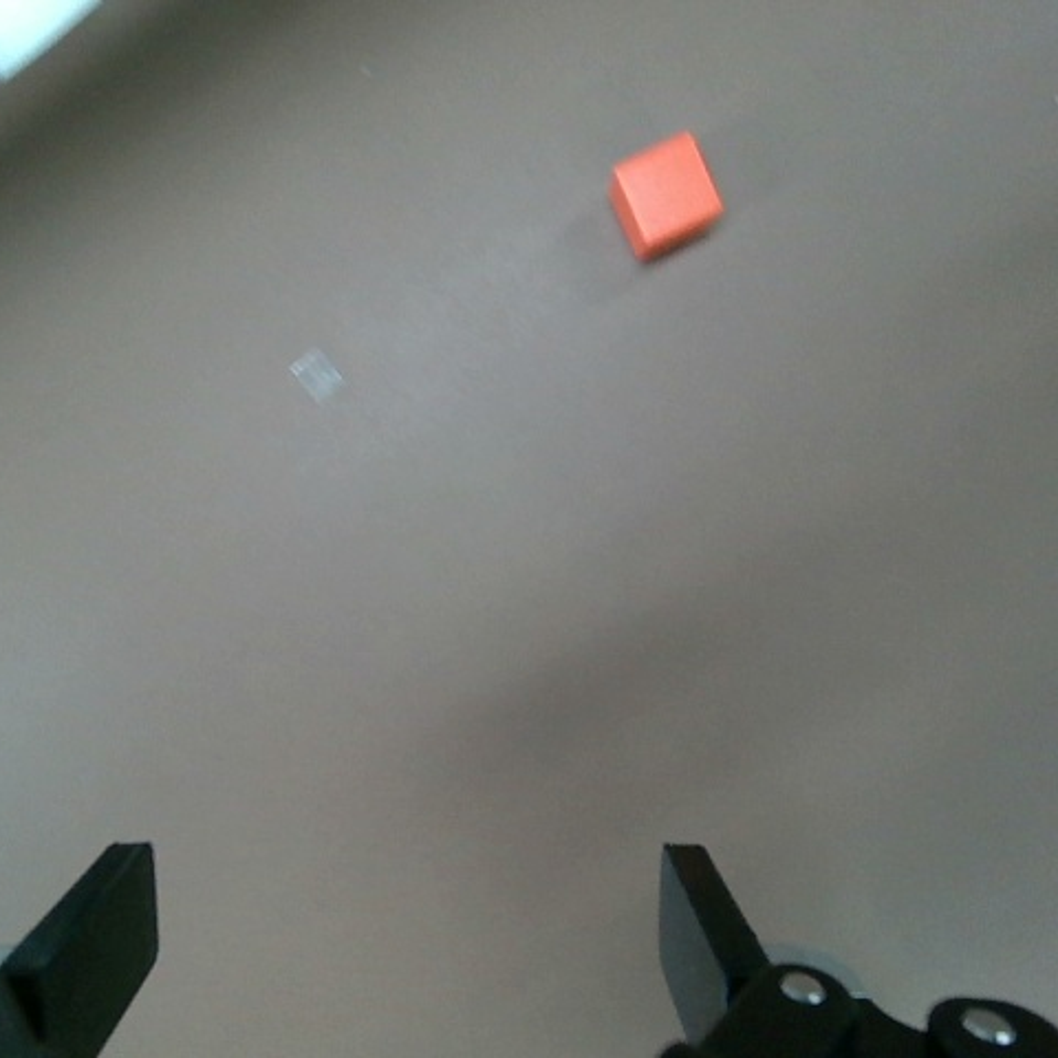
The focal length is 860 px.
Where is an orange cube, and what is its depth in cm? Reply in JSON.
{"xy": [666, 199], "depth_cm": 49.6}
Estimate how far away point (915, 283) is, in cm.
53.5
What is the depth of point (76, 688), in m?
0.621
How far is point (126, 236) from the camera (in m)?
0.574
